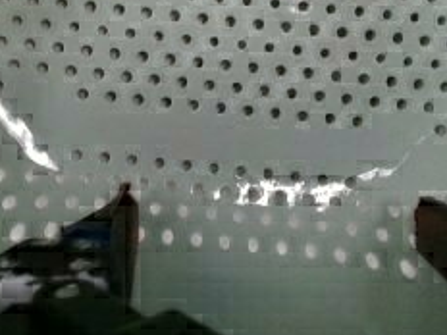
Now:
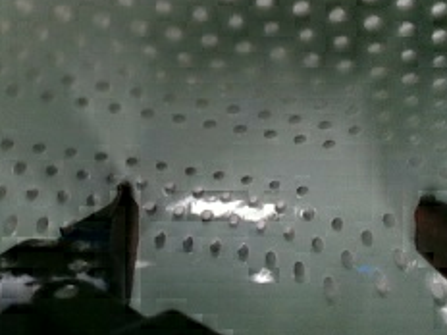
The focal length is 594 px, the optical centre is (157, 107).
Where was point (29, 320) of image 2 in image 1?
on the gripper
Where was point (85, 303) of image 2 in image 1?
on the gripper
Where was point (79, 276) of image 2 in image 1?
on the gripper
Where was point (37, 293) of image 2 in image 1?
on the gripper
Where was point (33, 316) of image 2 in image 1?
on the gripper
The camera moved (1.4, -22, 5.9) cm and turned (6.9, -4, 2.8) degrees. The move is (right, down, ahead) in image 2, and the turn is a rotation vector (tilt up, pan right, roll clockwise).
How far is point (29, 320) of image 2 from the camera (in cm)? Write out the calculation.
Match in image 1: it moves with the camera, so can't triangulate
Depth ≈ 10.3 cm
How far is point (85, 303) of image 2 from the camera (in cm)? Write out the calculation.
Match in image 1: it moves with the camera, so can't triangulate
Depth ≈ 10.0 cm
